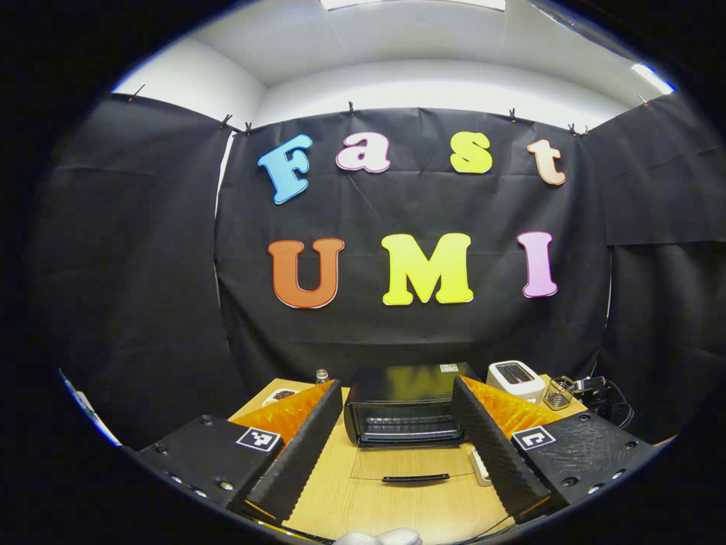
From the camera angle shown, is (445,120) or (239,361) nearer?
(445,120)

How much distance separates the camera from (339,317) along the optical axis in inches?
34.39

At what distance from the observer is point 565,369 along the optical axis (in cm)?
69.9

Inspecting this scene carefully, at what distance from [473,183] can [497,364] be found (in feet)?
2.429

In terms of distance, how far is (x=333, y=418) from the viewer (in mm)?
116

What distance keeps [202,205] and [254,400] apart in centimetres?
85.4

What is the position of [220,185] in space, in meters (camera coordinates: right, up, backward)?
(-0.676, 0.448, -0.908)

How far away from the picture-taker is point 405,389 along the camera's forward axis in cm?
48.3

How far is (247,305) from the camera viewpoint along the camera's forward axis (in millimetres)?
916

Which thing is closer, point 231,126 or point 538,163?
point 538,163

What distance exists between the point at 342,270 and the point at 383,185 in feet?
1.274

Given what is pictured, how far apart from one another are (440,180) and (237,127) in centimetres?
107.5

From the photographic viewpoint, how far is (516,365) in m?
0.554

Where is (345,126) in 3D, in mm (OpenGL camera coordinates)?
(-100, 700, -854)

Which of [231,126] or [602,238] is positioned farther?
[231,126]

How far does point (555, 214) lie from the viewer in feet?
2.307

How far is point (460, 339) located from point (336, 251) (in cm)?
58.8

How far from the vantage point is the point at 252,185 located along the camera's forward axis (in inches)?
35.95

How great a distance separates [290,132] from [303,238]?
57.5cm

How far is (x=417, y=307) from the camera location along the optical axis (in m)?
0.832

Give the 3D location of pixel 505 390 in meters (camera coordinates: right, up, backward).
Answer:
(0.336, -0.329, -0.446)
